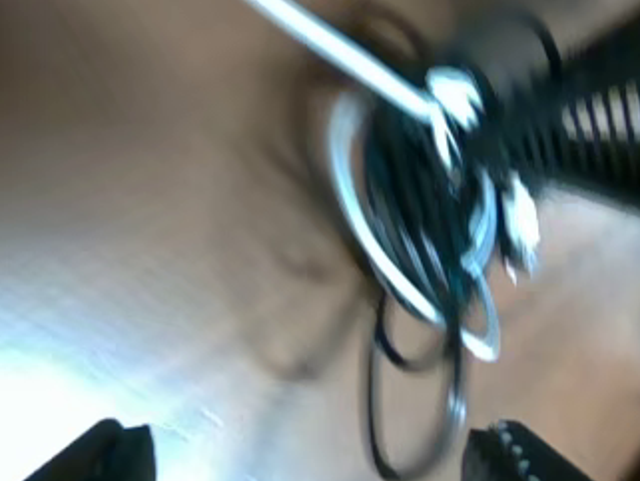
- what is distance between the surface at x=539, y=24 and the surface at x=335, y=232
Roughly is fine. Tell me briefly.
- About 5 inches apart.
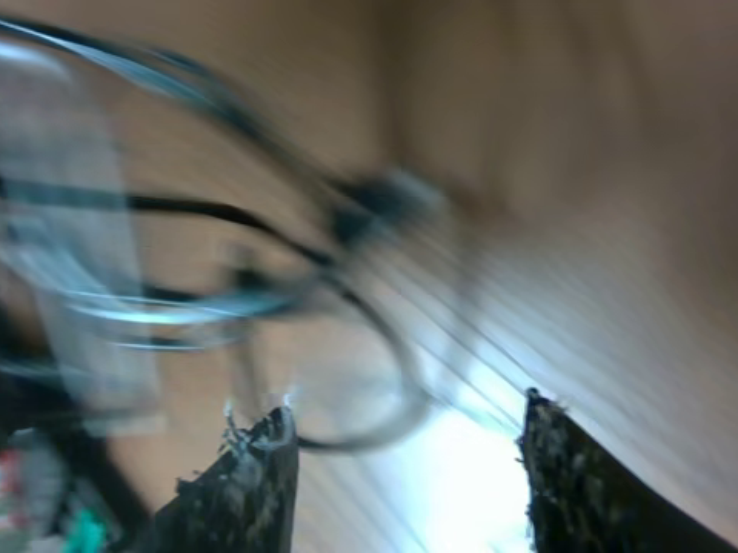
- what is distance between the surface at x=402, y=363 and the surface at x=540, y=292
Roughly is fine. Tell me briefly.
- About 3 inches apart.
